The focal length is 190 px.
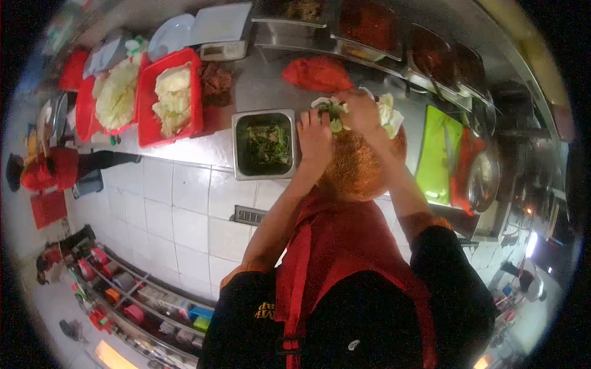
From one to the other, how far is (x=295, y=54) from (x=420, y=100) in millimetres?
436

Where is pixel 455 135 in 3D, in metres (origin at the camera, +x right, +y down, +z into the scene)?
(0.621, -0.190, 0.502)

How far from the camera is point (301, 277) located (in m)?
0.250

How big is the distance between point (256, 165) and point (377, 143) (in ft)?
1.106

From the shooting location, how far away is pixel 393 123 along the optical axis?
0.479m

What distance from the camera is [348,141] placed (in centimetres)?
52.5

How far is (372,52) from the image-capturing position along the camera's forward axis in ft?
1.071

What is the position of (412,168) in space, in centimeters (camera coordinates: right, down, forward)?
(40.8, -5.9, 54.6)

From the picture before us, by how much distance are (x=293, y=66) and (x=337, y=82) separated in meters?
0.136

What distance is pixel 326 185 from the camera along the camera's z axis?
533 millimetres

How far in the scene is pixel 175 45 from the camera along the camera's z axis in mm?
449

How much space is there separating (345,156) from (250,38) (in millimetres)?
474

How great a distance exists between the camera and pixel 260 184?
1479mm

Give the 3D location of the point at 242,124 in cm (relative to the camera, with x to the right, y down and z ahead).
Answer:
(-14.4, -17.7, 52.0)

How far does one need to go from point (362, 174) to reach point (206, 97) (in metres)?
0.532

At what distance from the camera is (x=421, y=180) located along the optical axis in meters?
0.553

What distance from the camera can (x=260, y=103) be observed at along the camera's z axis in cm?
53.7
